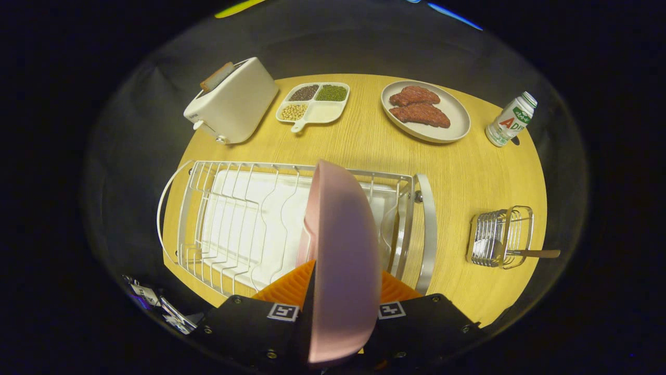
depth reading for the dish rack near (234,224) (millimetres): 281
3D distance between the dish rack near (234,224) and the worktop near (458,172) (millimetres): 436
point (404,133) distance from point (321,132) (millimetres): 162
